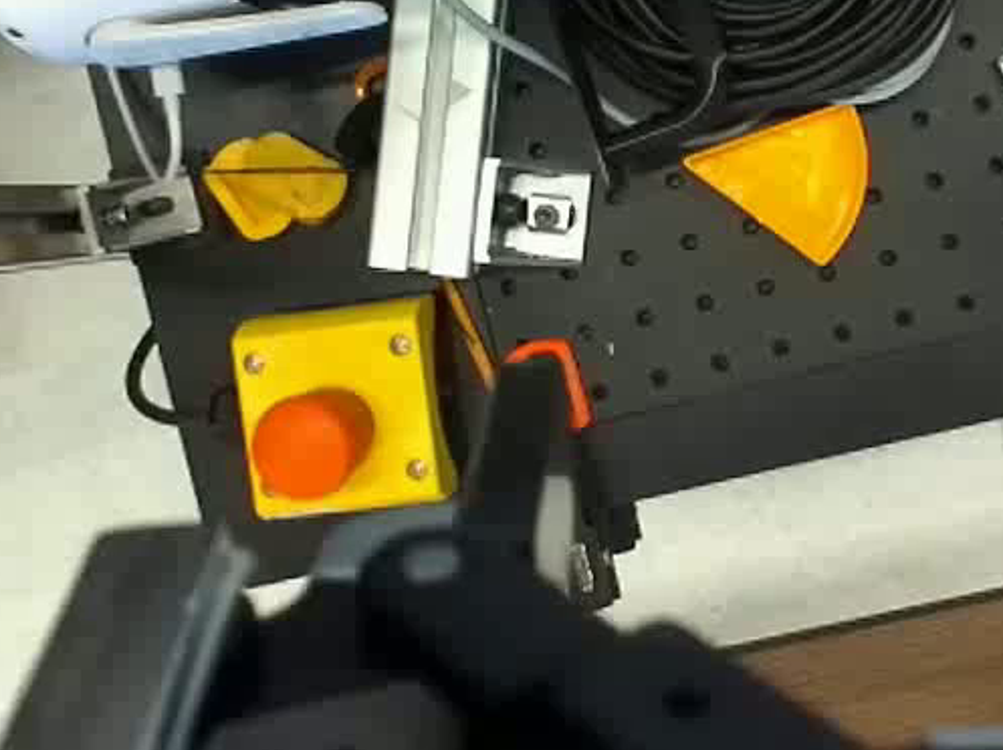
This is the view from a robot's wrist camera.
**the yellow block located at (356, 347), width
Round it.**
7 centimetres wide.

